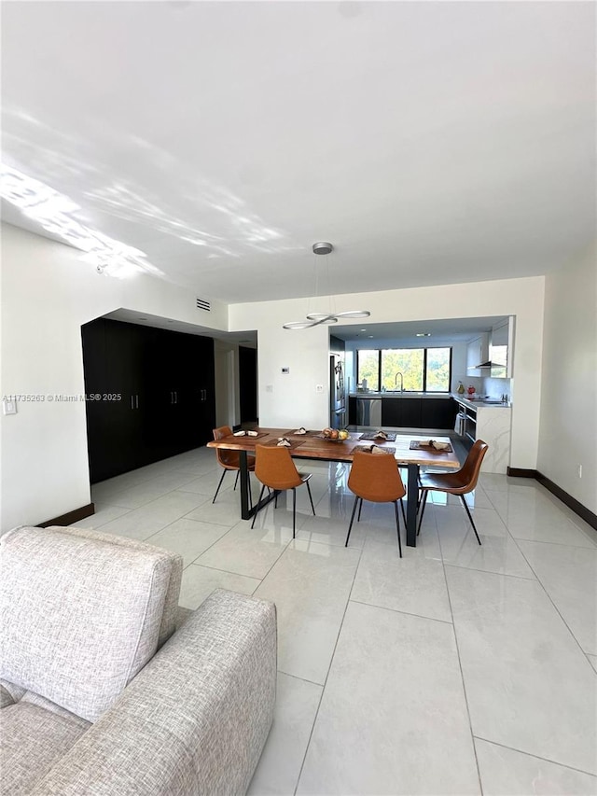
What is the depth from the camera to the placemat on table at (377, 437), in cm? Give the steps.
Edge pixels: (359, 437), (396, 435)
Physical size across the line of sight ≈ 37.9 cm
Size in the image = sqrt((396 - 359)^2 + (437 - 435)^2) = 37 px
Focal length ≈ 330 px
Depth = focal length * physical size / size in the image = 330 * 37.9 / 37 = 338.0 cm
